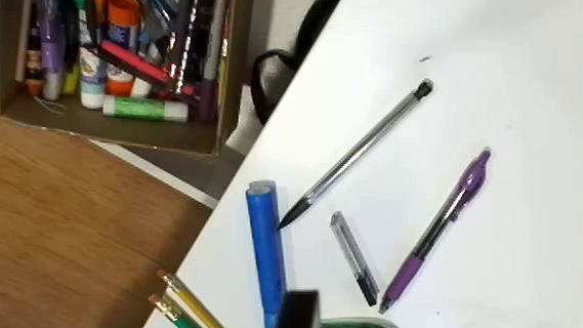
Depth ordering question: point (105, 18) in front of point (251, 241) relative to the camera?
No
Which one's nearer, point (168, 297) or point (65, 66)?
Looks like point (168, 297).
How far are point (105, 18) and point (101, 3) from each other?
Roughly 0.6 inches in a straight line.
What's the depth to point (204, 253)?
It's roughly 21.2 inches from the lens.
